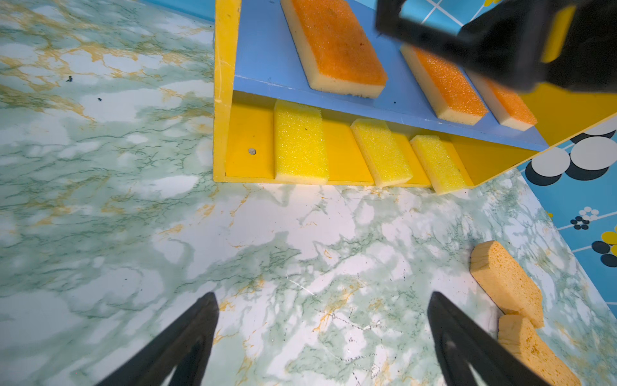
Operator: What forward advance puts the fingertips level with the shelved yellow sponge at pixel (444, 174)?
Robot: I'd say 30.2 centimetres.
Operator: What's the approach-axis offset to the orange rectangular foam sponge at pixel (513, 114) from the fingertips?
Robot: 24.9 centimetres in the pointing direction.
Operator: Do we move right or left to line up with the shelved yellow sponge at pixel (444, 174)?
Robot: Going by the photo, right.
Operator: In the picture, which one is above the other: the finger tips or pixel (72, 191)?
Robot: In the picture, pixel (72, 191) is above the finger tips.
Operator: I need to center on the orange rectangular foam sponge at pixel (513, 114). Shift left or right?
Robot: Confirmed: right.
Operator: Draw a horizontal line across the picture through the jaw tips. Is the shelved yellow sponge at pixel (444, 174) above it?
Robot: Yes.
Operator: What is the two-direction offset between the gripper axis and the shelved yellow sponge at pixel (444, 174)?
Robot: Shift 23.4 centimetres to the right and 8.4 centimetres down.
